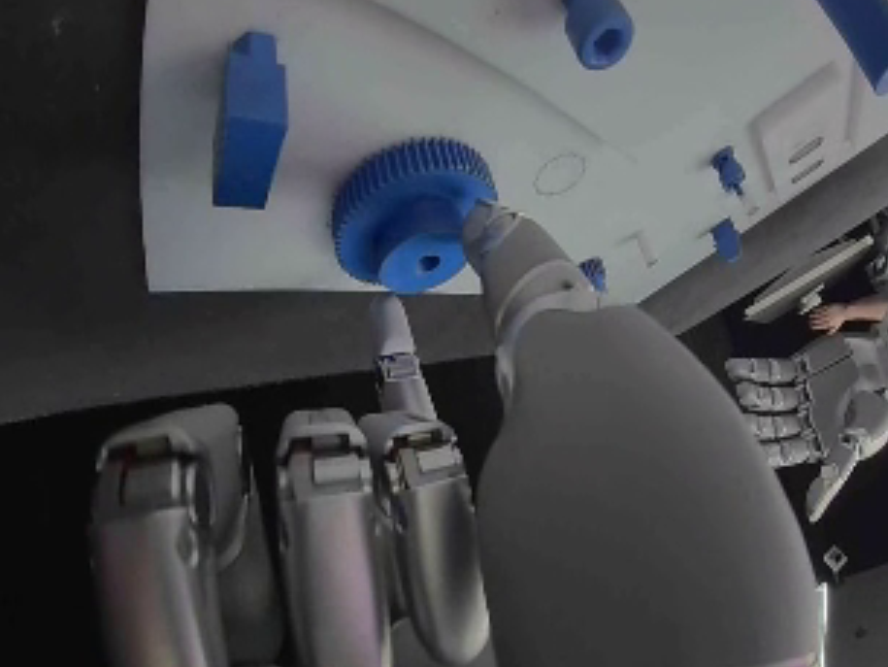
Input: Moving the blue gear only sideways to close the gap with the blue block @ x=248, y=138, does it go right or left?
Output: left
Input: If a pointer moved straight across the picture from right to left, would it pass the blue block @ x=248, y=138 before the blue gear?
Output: no
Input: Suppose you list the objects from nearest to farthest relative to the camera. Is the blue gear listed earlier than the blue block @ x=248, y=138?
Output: no
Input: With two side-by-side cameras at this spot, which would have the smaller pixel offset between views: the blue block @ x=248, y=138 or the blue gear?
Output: the blue gear
